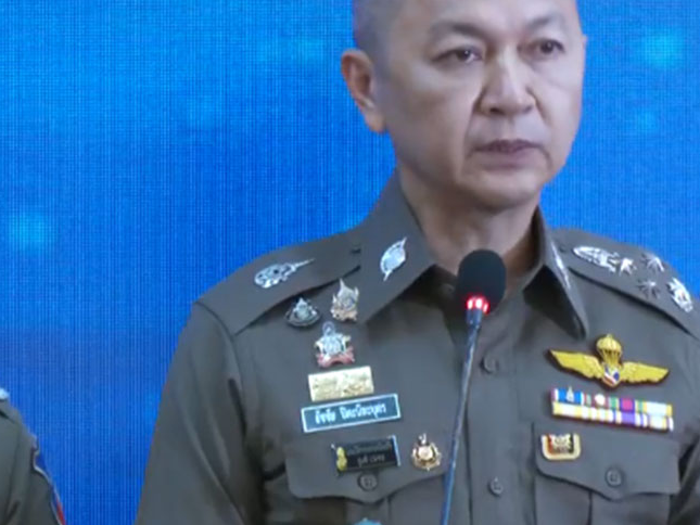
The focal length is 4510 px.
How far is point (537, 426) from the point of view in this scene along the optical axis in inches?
225

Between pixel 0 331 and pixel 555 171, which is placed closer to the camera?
pixel 555 171

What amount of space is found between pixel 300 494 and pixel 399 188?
1.89ft

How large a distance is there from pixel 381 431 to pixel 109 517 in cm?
144

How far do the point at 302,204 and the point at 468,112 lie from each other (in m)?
1.49

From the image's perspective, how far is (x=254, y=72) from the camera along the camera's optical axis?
712 cm

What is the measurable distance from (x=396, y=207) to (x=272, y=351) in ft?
1.04

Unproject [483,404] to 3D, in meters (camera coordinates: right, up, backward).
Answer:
(0.17, -0.18, -5.72)

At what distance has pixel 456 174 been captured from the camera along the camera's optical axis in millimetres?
5692

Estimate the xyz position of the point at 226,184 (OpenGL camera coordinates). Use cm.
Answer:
(-19, 12, -709)

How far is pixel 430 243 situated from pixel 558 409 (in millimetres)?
309

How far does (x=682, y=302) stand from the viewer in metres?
6.06

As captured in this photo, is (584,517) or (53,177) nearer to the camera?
(584,517)

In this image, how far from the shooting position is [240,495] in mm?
5636

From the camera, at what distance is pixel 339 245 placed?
6007mm

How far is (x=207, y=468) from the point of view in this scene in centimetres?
560

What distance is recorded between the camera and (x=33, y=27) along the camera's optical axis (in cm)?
711

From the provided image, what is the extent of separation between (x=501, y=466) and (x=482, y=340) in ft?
0.65

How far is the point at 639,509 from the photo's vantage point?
571 centimetres

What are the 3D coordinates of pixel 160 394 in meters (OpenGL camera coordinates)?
(-0.30, -0.21, -7.12)

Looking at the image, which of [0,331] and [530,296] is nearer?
[530,296]
